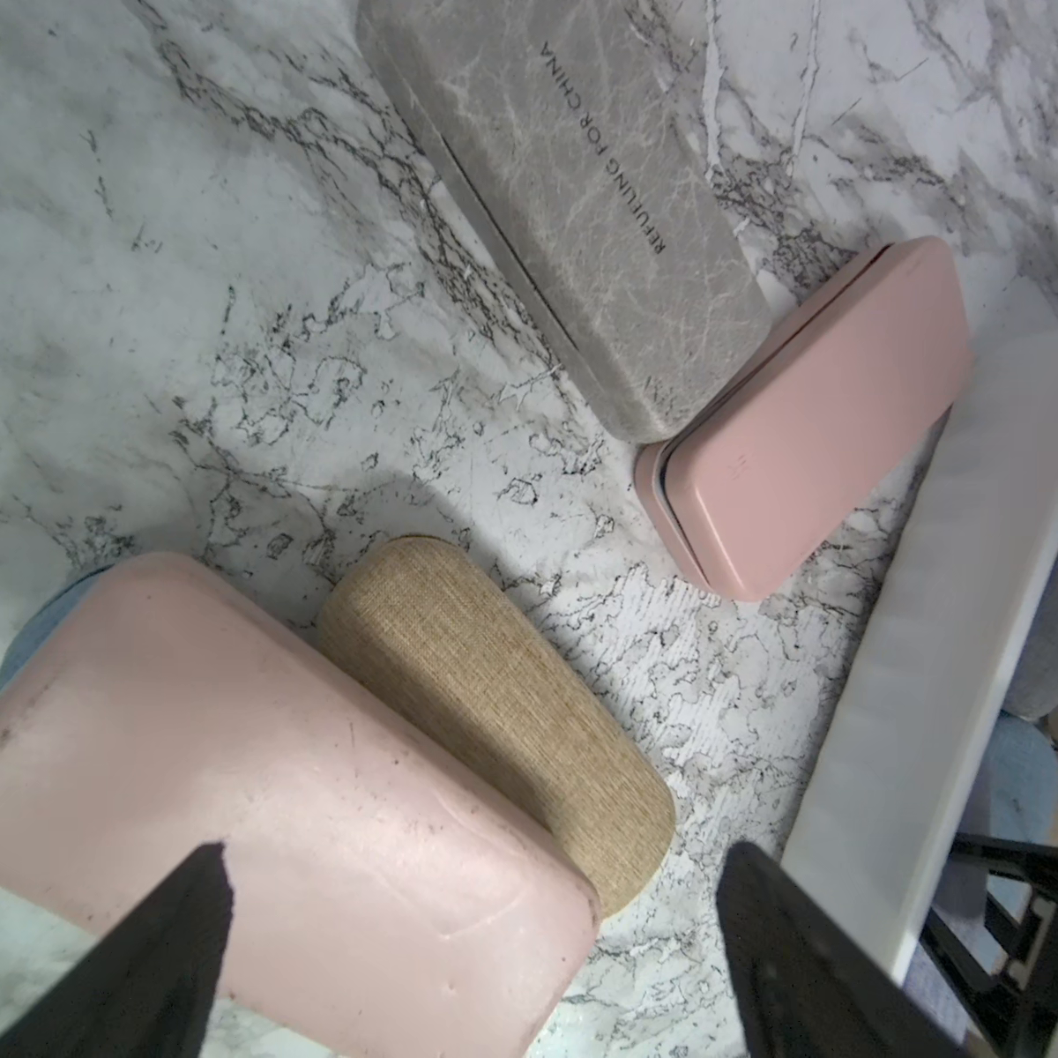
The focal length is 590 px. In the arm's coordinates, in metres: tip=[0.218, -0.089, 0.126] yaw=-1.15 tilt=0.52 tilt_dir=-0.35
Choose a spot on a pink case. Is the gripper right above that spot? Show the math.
Pink case: at (241, 732)
Going straight down, the gripper lands at: (381, 740)
Gap right in the image ≈ -0.032 m
Gap up in the image ≈ 0.007 m
Image right, in the arm's axes = (cos(yaw), sin(yaw)) = (cos(-1.15), sin(-1.15)) = (0.408, -0.913)
Image up, in the arm's axes = (-sin(yaw), cos(yaw)) = (0.913, 0.408)
Move = gap right × image right + gap up × image up = -0.032 × (0.408, -0.913) + 0.007 × (0.913, 0.408) = (-0.007, 0.032) m
Target = tip + move = (0.218, -0.089) + (-0.007, 0.032) = (0.211, -0.057) m
Length of the move = √((-0.007)² + 0.032²) = 0.033 m
Lined up (within 0.02 m)? 0.033 ≥ 0.02, so no
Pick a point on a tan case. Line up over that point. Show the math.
Tan case: at (475, 695)
Going straight down, the gripper lands at: (381, 740)
Gap right in the image ≈ 0.036 m
Gap up in the image ≈ -0.004 m
Image right, in the arm's axes = (cos(yaw), sin(yaw)) = (cos(-1.15), sin(-1.15)) = (0.408, -0.913)
Image up, in the arm's axes = (-sin(yaw), cos(yaw)) = (0.913, 0.408)
Move = gap right × image right + gap up × image up = 0.036 × (0.408, -0.913) + (-0.004) × (0.913, 0.408) = (0.011, -0.035) m
Target = tip + move = (0.218, -0.089) + (0.011, -0.035) = (0.229, -0.124) m
Length of the move = √(0.011² + (-0.035)²) = 0.037 m
Lined up before the move (within 0.02 m)? 0.037 ≥ 0.02, so no
